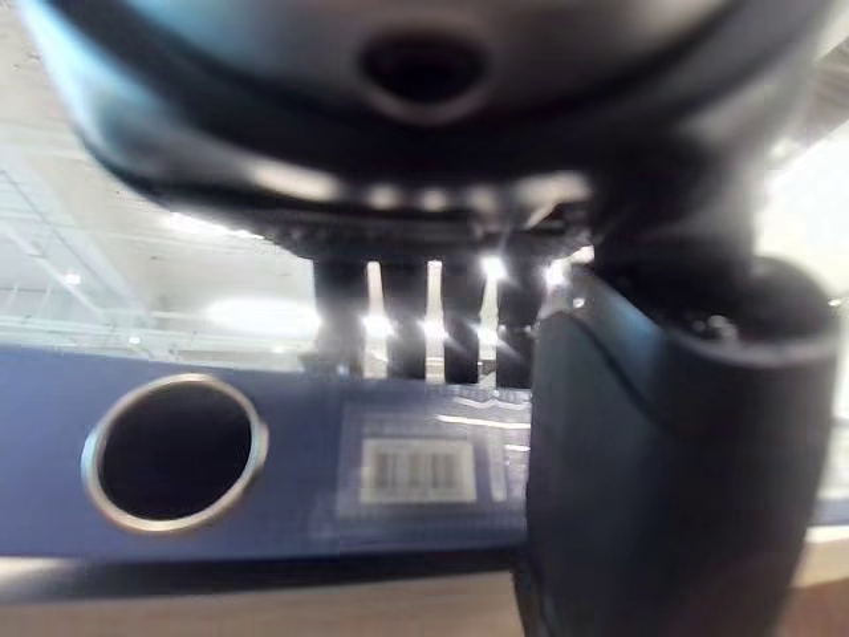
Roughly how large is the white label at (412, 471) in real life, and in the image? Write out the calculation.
Actual size: about 2.0 cm
Edges: (362, 471), (474, 471)
Size in the image = 474 - 362 = 112 px
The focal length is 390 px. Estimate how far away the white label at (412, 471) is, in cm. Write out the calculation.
Distance = focal length * actual size / size in the image = 390 * 2.0 / 112 = 7.0 cm
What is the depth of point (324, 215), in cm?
5.9
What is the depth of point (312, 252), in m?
0.071
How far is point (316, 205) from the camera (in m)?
0.057
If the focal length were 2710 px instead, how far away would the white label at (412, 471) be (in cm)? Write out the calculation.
Distance = focal length * actual size / size in the image = 2710 * 2.0 / 112 = 48.4 cm
